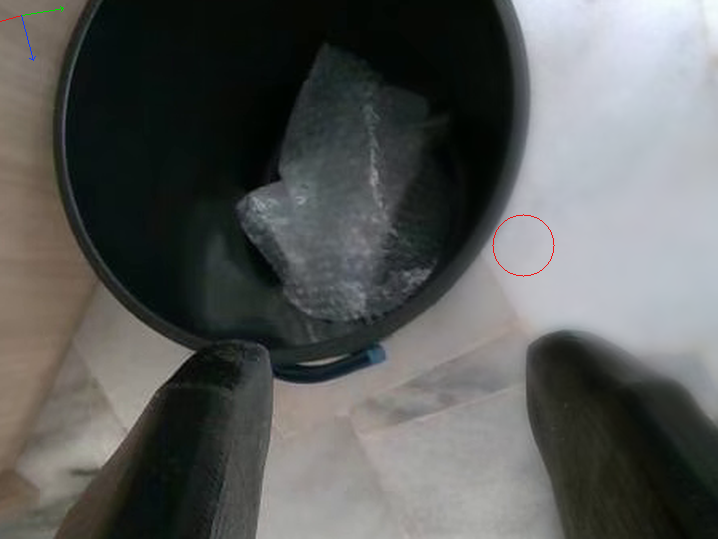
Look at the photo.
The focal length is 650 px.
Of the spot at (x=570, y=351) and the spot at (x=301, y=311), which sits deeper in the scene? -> The spot at (x=301, y=311)
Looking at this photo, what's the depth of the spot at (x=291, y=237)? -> Approx. 600 millimetres
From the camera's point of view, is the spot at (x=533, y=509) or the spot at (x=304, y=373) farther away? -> The spot at (x=533, y=509)
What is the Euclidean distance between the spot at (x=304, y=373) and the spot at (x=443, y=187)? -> Approx. 212 millimetres
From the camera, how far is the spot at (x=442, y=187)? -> Approx. 556 millimetres
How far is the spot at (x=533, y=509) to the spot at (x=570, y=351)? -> Approx. 575 millimetres
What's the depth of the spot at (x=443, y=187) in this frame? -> Approx. 555 millimetres
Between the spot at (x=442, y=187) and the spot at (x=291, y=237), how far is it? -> Approx. 145 millimetres
